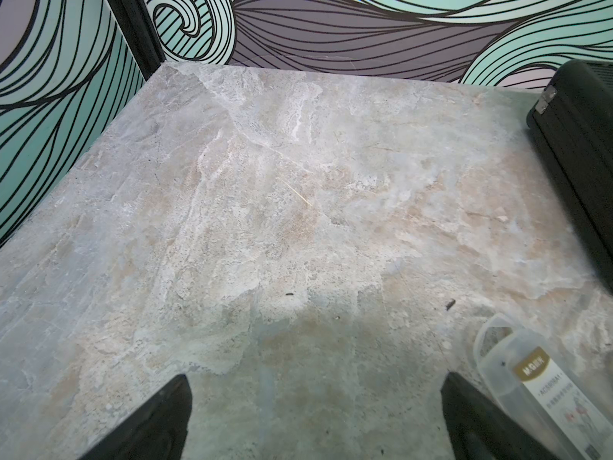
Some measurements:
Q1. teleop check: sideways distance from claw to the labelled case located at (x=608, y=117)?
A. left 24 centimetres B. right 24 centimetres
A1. B.

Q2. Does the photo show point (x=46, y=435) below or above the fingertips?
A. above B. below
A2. B.

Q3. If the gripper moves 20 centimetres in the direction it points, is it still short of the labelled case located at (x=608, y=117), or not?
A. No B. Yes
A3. A.

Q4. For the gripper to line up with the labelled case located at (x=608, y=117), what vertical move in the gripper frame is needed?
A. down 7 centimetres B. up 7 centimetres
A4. B.

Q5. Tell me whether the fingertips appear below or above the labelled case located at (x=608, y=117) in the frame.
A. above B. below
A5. B.

